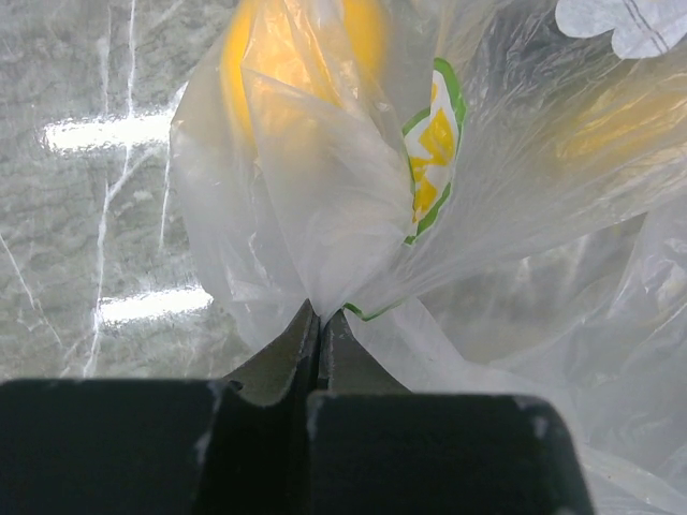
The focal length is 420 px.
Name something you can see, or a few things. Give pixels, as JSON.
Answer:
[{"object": "plastic bag", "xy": [323, 216]}]

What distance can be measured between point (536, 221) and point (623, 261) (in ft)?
0.260

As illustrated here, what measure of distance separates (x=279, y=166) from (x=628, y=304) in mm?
265

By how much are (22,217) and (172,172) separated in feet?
0.259

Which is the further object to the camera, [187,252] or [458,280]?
[458,280]

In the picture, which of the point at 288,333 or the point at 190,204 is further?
the point at 190,204

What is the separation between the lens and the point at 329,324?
4.84 inches

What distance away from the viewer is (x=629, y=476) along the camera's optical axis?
33.0cm

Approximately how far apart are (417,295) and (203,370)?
13.5 centimetres

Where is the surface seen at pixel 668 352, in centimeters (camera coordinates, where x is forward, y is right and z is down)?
(31.0, 24.4, 6.9)

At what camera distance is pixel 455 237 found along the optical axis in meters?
0.255

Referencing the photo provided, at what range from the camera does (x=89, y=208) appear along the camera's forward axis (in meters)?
0.218

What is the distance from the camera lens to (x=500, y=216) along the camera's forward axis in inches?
10.29

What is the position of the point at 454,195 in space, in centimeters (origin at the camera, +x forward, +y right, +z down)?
(25.2, 6.8, -3.9)

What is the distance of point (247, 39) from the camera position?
20.1 centimetres

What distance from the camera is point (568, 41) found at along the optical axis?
0.249 meters

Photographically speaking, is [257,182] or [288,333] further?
[257,182]

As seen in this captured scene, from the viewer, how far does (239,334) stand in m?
0.245
